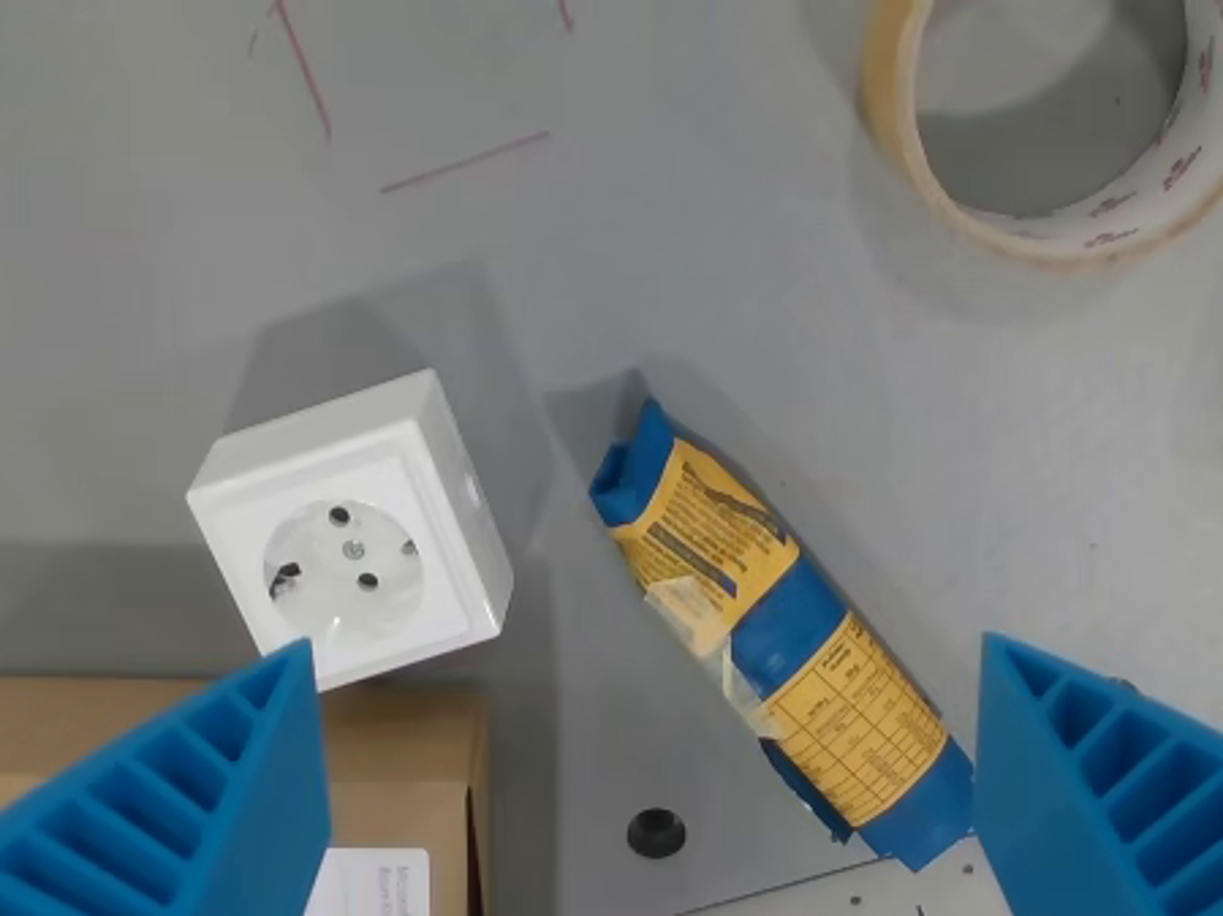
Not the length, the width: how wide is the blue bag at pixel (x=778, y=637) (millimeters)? 42 millimeters
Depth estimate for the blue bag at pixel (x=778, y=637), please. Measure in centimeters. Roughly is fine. 45 centimeters
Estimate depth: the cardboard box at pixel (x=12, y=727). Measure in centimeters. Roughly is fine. 45 centimeters
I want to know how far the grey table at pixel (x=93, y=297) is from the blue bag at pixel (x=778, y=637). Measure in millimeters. 199 millimeters
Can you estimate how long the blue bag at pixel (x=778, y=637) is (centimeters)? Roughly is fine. 15 centimeters
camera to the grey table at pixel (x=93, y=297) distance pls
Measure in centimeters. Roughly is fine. 43 centimeters
